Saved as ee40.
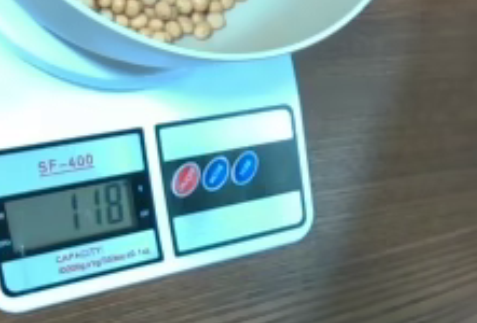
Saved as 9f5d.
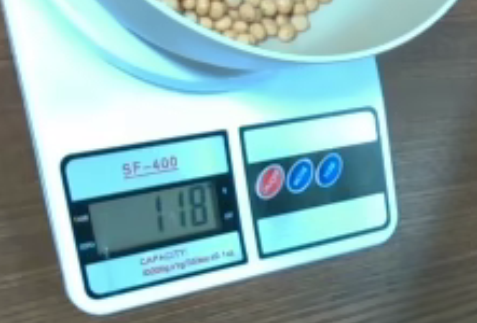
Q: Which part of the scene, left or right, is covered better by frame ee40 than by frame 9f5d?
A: Right.
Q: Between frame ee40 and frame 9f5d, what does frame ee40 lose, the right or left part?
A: Left.
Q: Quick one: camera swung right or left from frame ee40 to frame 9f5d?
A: Left.
